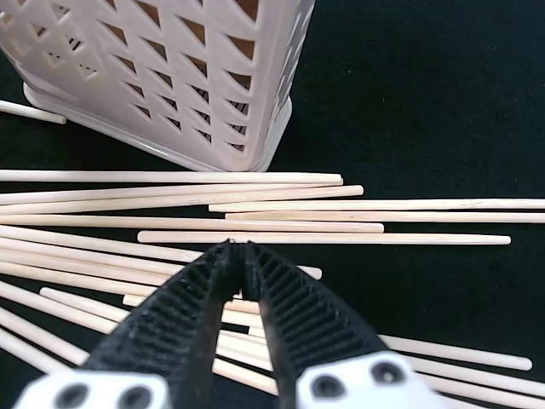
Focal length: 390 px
Which would the camera see as farther away: the basket near (171,77) or the chopsticks near (256,221)?
A. the basket B. the chopsticks
-> B
Need the closer of the surface at (344,388) and the surface at (17,62) to the camera.
A. the surface at (17,62) B. the surface at (344,388)
-> B
Now find how far the basket near (171,77) is from the chopsticks near (256,221).
A. 25 mm B. 82 mm C. 45 mm
-> B
